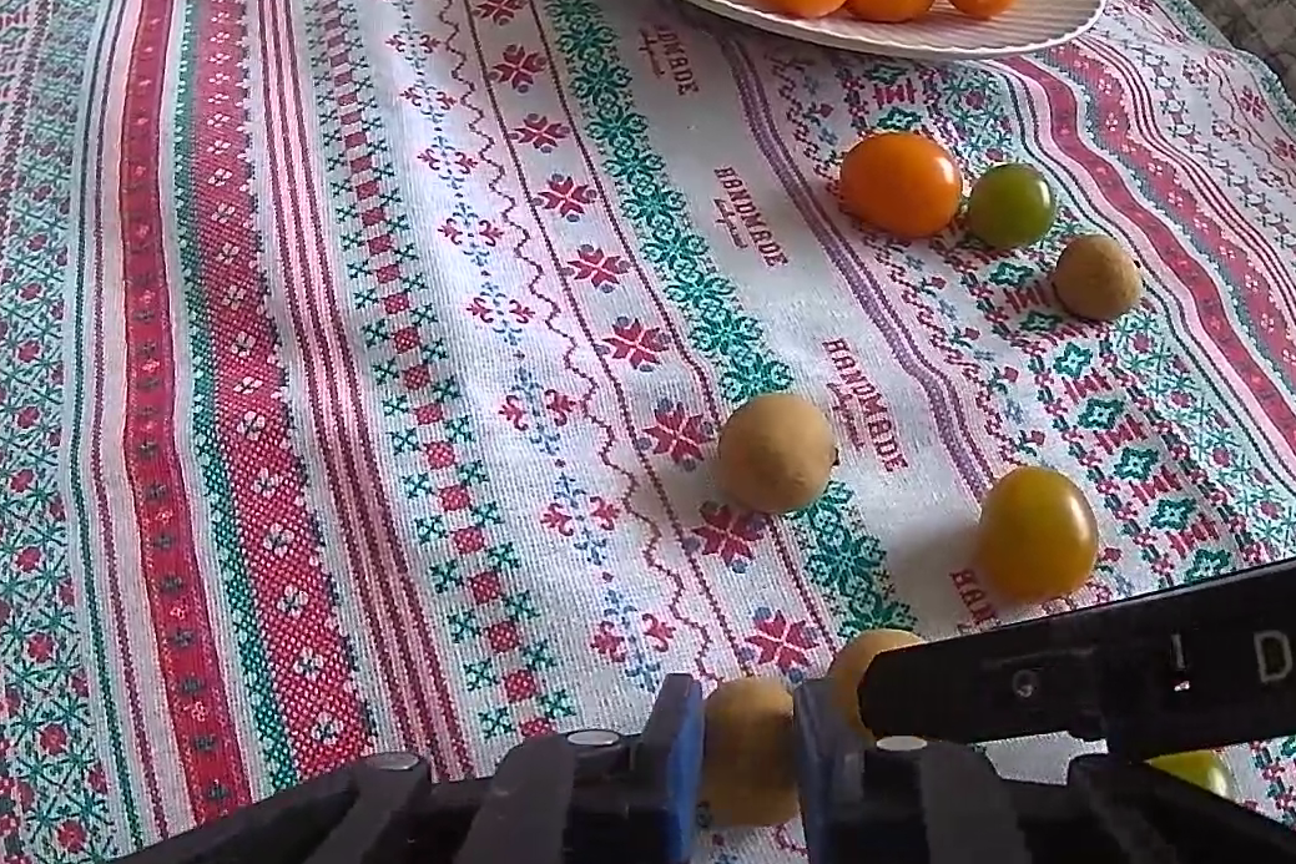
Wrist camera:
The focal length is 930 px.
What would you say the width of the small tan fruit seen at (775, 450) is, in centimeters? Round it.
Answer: approximately 3 cm
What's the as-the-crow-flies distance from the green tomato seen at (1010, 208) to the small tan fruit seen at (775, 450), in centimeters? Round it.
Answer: approximately 12 cm
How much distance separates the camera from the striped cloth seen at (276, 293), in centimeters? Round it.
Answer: approximately 21 cm
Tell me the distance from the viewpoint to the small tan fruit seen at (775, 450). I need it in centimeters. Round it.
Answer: approximately 20 cm
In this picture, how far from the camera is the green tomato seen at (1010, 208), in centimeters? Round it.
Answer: approximately 26 cm
